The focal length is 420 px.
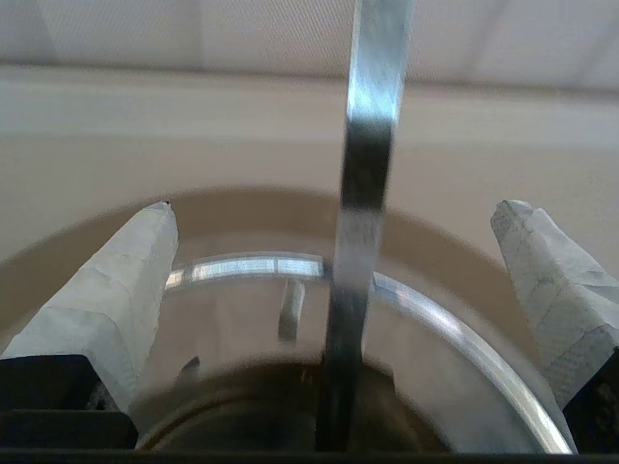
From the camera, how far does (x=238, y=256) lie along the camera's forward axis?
18.7 cm

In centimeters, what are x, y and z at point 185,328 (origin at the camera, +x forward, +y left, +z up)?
(16.7, 5.0, -3.9)

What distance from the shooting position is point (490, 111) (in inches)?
10.20

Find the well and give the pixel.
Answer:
[234,425]

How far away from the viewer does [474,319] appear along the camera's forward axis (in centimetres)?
18.7

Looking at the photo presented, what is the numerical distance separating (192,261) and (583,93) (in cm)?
27.2

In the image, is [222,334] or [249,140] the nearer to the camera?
[222,334]

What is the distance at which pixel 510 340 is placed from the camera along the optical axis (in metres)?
0.184

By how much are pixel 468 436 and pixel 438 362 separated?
0.029 metres

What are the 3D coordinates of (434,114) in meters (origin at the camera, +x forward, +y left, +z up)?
(0.254, -0.075, 0.071)

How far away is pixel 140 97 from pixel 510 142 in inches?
8.84

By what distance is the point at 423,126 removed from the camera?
0.844 ft

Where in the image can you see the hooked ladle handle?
[366,194]

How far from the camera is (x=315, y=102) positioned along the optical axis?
0.785 feet

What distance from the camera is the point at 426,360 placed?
0.576 ft

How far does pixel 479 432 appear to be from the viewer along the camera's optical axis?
0.160m

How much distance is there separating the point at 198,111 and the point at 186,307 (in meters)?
0.112

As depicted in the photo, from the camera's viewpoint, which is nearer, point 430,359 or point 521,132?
point 430,359
